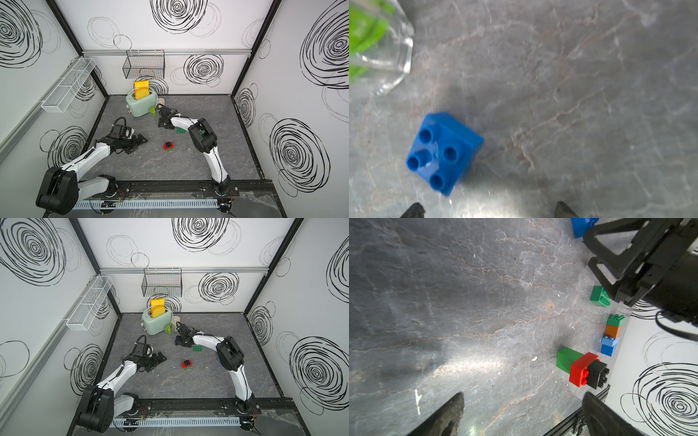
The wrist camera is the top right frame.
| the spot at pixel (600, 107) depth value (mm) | 99 |
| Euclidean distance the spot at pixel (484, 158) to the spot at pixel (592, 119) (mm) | 63 |
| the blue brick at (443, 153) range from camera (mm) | 82 |
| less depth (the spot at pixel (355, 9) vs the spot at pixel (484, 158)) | spot at pixel (355, 9) |
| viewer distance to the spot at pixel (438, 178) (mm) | 88 |
